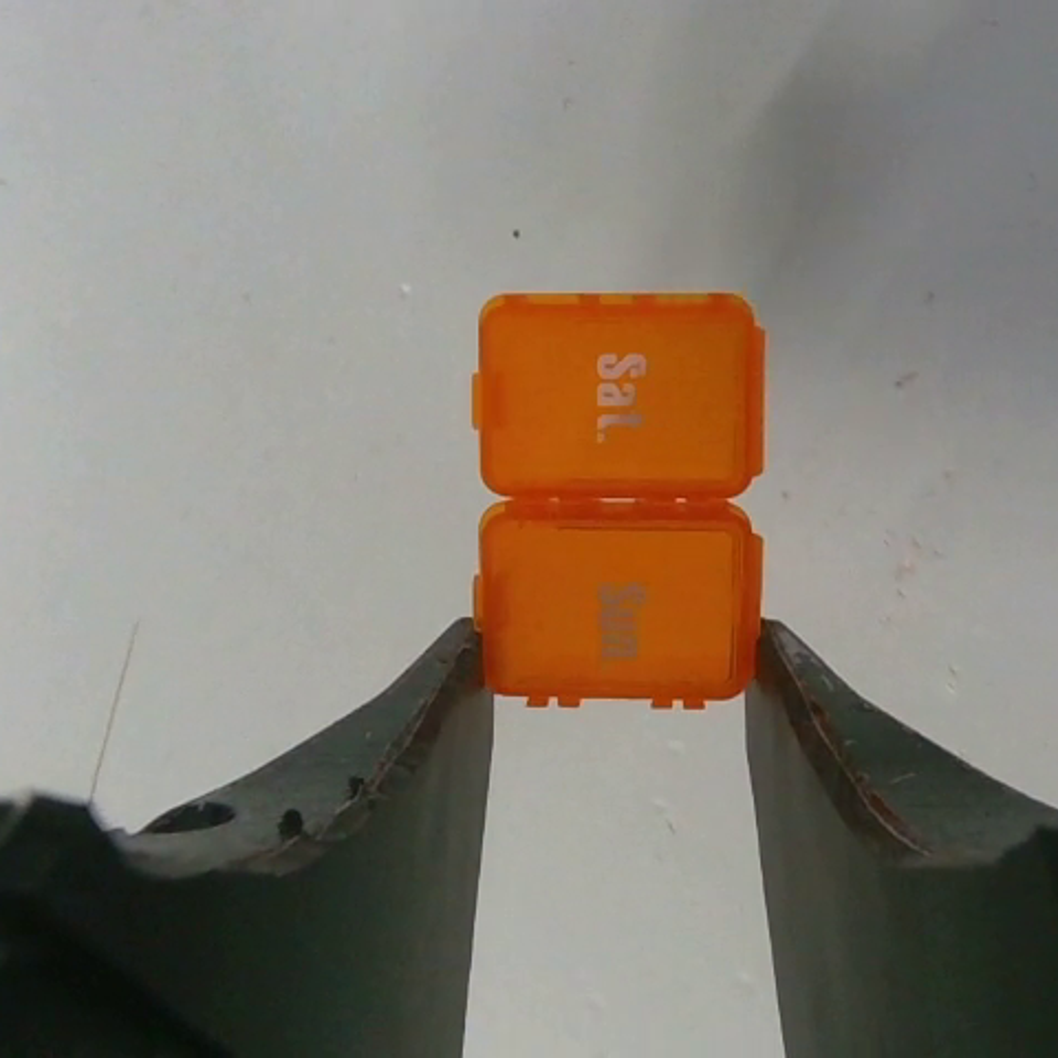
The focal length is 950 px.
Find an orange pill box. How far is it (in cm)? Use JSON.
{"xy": [616, 386], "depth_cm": 12.8}
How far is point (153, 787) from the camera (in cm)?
21.8
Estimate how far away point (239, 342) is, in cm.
21.2
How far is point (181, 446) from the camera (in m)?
0.215
